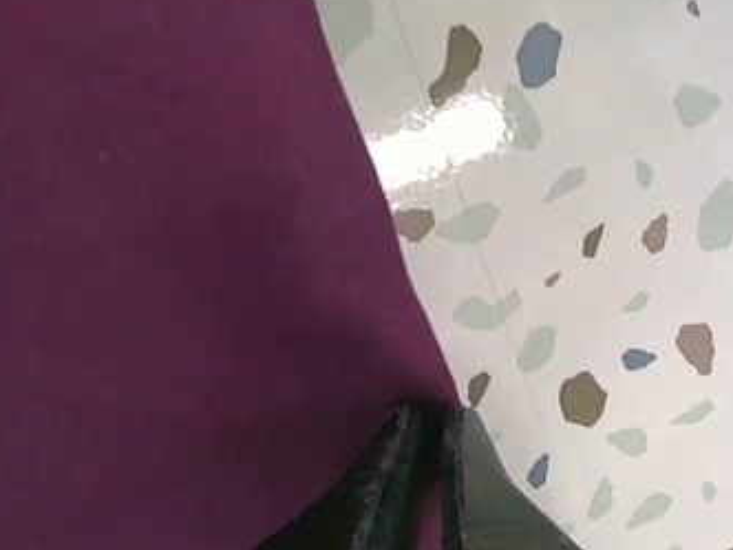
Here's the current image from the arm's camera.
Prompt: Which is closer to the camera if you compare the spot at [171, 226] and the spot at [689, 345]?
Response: The spot at [171, 226]

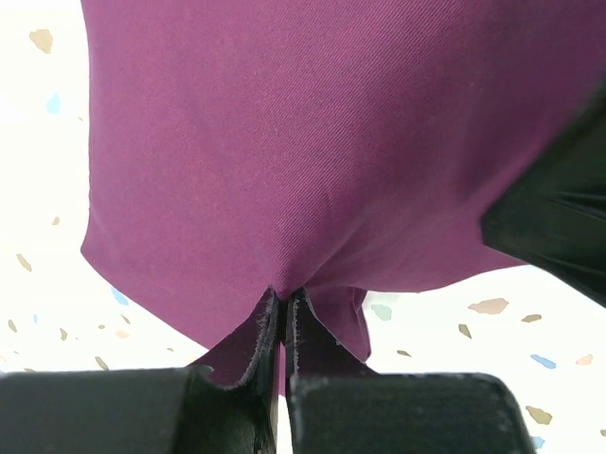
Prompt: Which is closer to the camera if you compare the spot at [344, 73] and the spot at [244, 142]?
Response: The spot at [344, 73]

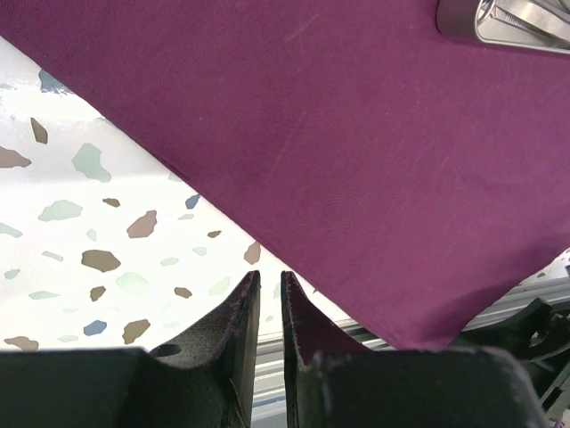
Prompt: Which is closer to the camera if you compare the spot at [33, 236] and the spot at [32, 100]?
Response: The spot at [32, 100]

